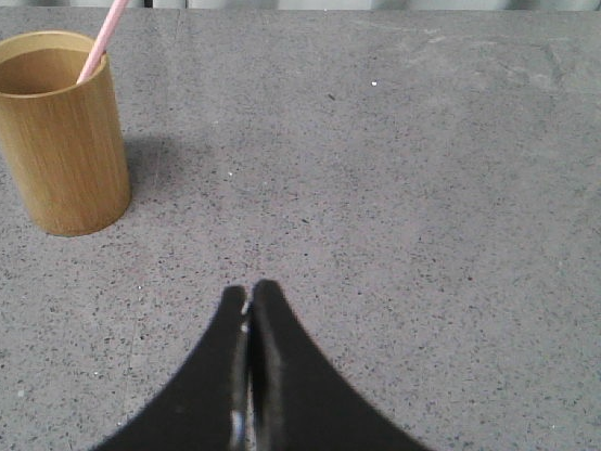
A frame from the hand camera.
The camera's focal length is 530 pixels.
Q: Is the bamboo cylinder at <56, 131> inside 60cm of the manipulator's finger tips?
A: yes
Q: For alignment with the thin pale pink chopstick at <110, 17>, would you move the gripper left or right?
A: That's left.
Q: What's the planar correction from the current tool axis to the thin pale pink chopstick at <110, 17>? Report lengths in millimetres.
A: Go 92mm to the left and 47mm up.
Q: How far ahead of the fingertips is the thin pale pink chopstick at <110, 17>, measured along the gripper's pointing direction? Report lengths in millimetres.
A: 249mm ahead.
